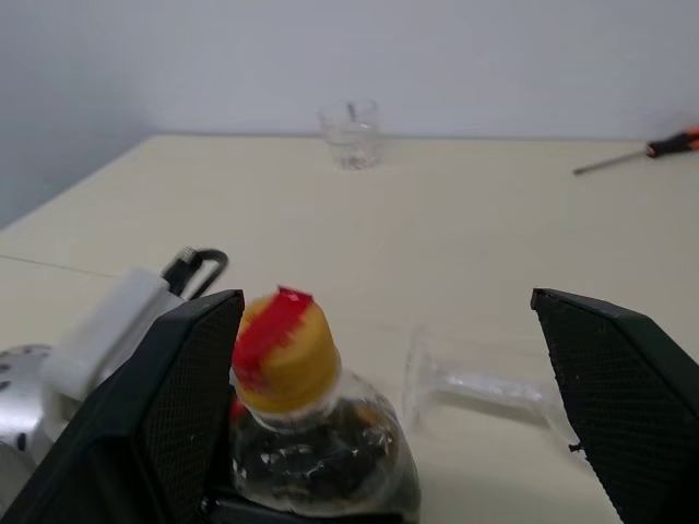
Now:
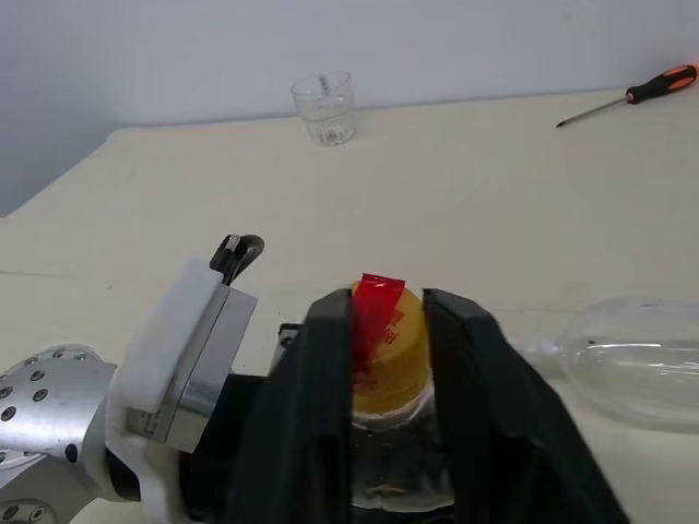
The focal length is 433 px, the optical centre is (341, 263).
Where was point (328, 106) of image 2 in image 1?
[352, 132]
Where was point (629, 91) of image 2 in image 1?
[649, 145]
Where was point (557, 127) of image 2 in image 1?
[574, 174]
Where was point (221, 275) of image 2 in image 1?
moved
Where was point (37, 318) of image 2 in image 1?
[54, 306]
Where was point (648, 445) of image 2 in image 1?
hidden
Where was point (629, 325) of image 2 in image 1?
hidden
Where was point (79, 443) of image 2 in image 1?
moved
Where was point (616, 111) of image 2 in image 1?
[636, 164]
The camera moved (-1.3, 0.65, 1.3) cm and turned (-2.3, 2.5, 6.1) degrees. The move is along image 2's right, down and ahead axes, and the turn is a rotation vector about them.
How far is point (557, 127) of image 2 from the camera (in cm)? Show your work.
Match in image 1: (574, 174)
Lens distortion: small
With the camera's turn undone = (574, 174) rotated by (2.3, -2.5, -6.1) degrees = (541, 135)
Parallax in x = 541 - 557 = -16 px
Pixels from centre = 541 - 341 = 200 px
Depth = (focal length * move right - pixels from centre * move ahead) / parallax = (433 * (-1.3) - 200 * 1.3) / (-16) = (-562.9 - 260) / (-16) = -822.9 / (-16) = 51.4 cm
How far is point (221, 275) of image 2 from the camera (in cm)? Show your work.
Match in image 1: it moved, so can't triangulate
Depth by eye ~ 13.2 cm
